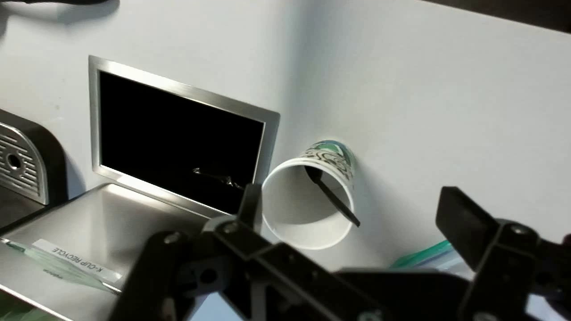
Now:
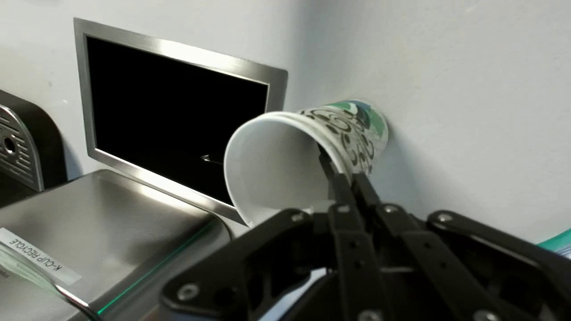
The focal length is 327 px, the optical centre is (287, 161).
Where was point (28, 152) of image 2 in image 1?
[35, 168]
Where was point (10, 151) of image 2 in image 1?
[14, 167]
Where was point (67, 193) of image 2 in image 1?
[86, 206]
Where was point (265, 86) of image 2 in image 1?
[261, 123]
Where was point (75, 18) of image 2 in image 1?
[90, 56]
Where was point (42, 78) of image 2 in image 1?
[49, 101]
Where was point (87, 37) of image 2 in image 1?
[101, 73]
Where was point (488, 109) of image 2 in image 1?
[419, 149]
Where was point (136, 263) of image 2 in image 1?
hidden
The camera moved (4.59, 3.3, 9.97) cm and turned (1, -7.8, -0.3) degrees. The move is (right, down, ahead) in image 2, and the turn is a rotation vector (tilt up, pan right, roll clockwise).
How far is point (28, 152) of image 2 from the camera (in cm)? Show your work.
In image 1: (35, 168)
Lens distortion: small
Corrected for the turn = (35, 168) rotated by (-1, 7.8, 0.3) degrees = (99, 172)
Shift in x = 99 - 28 = 71 px
Pixels from centre = 99 - 287 = -188 px
Depth = (focal length * move right - pixels from centre * move ahead) / shift = (327 * 4.59 - (-188) * 9.97) / 71 = (1500.93 - (-1874.36)) / 71 = 3375.29 / 71 = 47.5 cm
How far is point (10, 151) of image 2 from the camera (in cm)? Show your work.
In image 1: (14, 167)
Lens distortion: small
Corrected for the turn = (14, 167) rotated by (-1, 7.8, 0.3) degrees = (82, 171)
Shift in x = 82 - 10 = 72 px
Pixels from centre = 82 - 287 = -205 px
Depth = (focal length * move right - pixels from centre * move ahead) / shift = (327 * 4.59 - (-205) * 9.97) / 72 = (1500.93 - (-2043.85)) / 72 = 3544.78 / 72 = 49.2 cm
